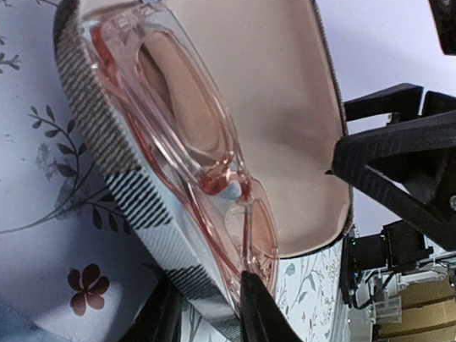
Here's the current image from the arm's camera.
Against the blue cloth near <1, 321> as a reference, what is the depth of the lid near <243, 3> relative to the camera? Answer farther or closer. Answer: farther
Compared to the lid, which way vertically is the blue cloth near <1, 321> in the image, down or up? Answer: down
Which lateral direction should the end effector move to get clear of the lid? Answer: left
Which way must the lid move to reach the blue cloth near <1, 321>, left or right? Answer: left
